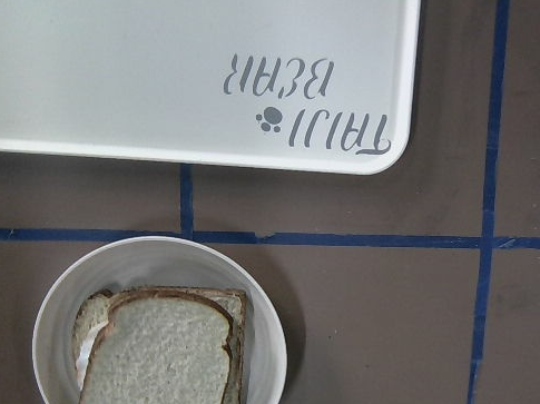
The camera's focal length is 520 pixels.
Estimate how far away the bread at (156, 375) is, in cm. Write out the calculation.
True span ~ 10.2 cm
Edges: (90, 364), (226, 388)
Span in the image = sqrt((226 - 90)**2 + (388 - 364)**2) = 138 px
Depth = focal length * true span / span in the image = 520 * 10.2 / 138 = 38.4 cm
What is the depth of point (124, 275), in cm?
42.1
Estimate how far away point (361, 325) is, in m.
0.44
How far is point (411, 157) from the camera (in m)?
0.42
